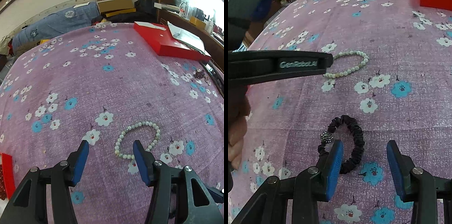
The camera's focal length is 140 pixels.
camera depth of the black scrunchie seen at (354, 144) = 0.144 metres.
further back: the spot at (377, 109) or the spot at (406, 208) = The spot at (377, 109).
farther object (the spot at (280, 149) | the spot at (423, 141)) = The spot at (280, 149).
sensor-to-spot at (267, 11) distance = 1.321 metres.
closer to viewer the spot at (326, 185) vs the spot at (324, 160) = The spot at (326, 185).
